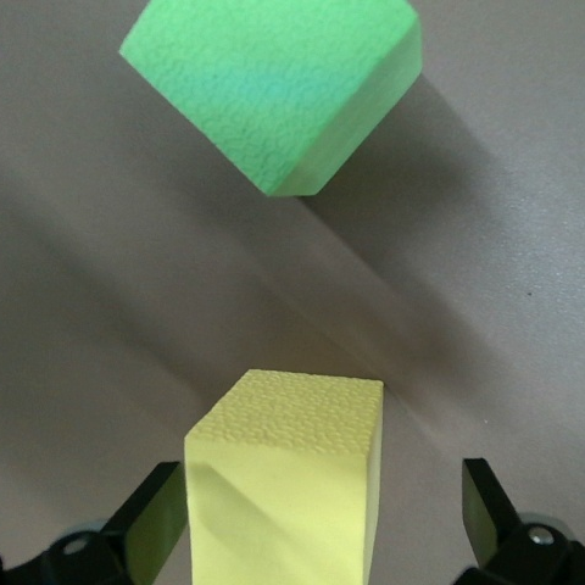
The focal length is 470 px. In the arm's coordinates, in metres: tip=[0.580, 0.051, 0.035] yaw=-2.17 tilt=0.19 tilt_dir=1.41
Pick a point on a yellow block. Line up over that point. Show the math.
Yellow block: pixel (287, 482)
Going straight down, the gripper lands at: (325, 466)
Gap right in the image ≈ -0.007 m
Gap up in the image ≈ 0.006 m, after correcting for the viewing angle (in raw pixels, the point is below the landing spot)
Image right, in the arm's axes = (cos(yaw), sin(yaw)) = (cos(-2.17), sin(-2.17)) = (-0.564, -0.826)
Image up, in the arm's axes = (-sin(yaw), cos(yaw)) = (0.826, -0.564)
Move = gap right × image right + gap up × image up = -0.007 × (-0.564, -0.826) + 0.006 × (0.826, -0.564) = (0.009, 0.002) m
Goal = tip + move = (0.580, 0.051) + (0.009, 0.002) = (0.589, 0.053) m
Distance to move = √(0.009² + 0.002²) = 0.009 m
Lined up before the move (within 0.02 m)? 0.009 < 0.02, so yes
